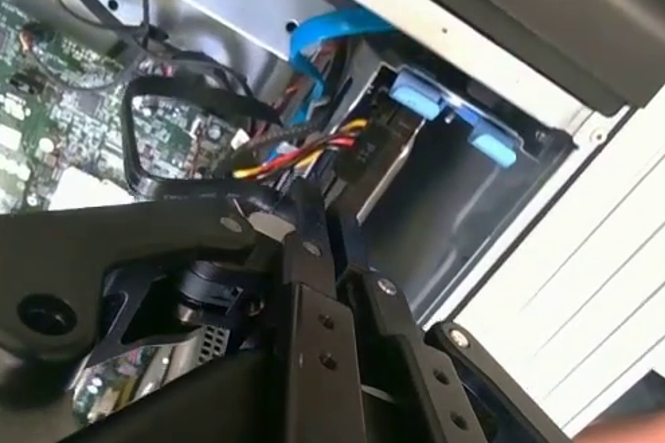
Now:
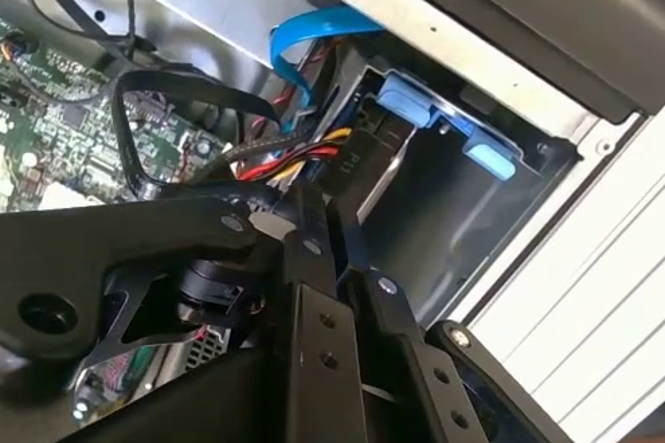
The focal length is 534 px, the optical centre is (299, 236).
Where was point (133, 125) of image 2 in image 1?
[147, 112]
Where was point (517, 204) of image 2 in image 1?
[517, 188]
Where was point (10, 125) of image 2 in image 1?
[26, 112]
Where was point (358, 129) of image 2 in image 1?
[372, 120]
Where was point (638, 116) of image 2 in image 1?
[628, 108]
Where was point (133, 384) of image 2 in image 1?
[150, 359]
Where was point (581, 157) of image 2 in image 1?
[576, 146]
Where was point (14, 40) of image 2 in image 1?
[32, 30]
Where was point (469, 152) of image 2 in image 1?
[474, 141]
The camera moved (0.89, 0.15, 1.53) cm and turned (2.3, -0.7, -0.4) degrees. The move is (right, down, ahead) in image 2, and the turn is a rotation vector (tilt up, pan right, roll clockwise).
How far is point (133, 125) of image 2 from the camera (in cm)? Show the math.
In image 1: (147, 112)
Lens distortion: small
With the camera's turn undone = (147, 112) rotated by (-2.3, 0.7, 0.4) degrees = (156, 134)
Disparity in x = 156 - 133 = 23 px
Pixels from centre = 156 - 299 = -143 px
Depth = (focal length * move right - pixels from centre * move ahead) / disparity = (534 * 0.89 - (-143) * 1.53) / 23 = (475.26 - (-218.79)) / 23 = 694.05 / 23 = 30.2 cm
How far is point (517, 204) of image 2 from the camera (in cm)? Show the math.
In image 1: (517, 188)
Lens distortion: small
With the camera's turn undone = (517, 188) rotated by (-2.3, 0.7, 0.4) degrees = (524, 211)
Disparity in x = 524 - 517 = 7 px, too small to triangulate
Estimated depth ≈ 17.9 cm
